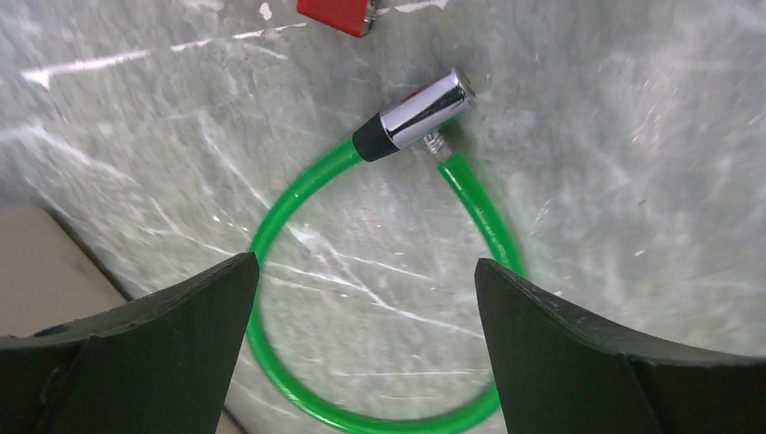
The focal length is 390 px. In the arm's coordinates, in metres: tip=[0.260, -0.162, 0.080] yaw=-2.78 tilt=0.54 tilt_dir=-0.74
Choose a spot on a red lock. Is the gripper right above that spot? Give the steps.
Red lock: at (358, 20)
Where the gripper would land: (406, 202)
Gap right in the image ≈ -0.018 m
Gap up in the image ≈ 0.087 m
Image right, in the arm's axes = (cos(yaw), sin(yaw)) = (cos(-2.78), sin(-2.78)) = (-0.935, -0.354)
Image up, in the arm's axes = (-sin(yaw), cos(yaw)) = (0.354, -0.935)
Move = gap right · image right + gap up · image up = -0.018 · (-0.935, -0.354) + 0.087 · (0.354, -0.935) = (0.048, -0.075) m
New position = tip + move = (0.260, -0.162) + (0.048, -0.075) = (0.308, -0.237) m
Distance to move = √(0.048² + (-0.075)²) = 0.089 m
Lined up (within 0.02 m)? 0.089 ≥ 0.02, so no
